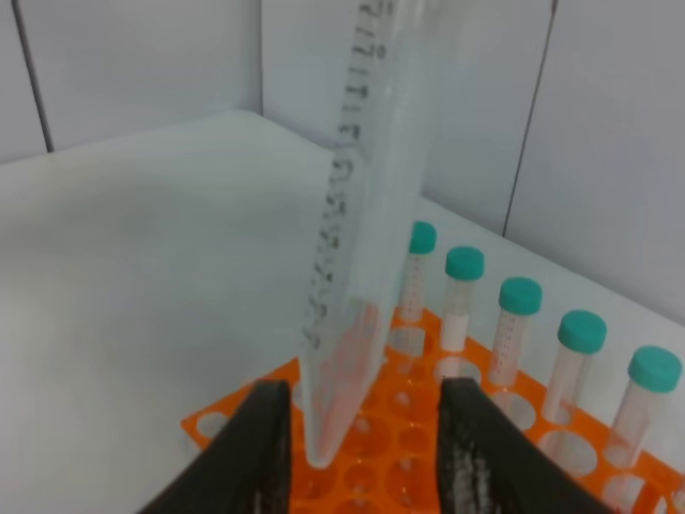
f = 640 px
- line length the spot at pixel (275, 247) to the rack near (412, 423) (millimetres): 266
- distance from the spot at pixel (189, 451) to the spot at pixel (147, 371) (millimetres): 76
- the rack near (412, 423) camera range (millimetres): 333
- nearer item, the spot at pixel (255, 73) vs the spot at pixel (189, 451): spot at pixel (189, 451)
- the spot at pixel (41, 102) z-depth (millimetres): 656
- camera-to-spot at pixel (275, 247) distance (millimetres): 563
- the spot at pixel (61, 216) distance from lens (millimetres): 584
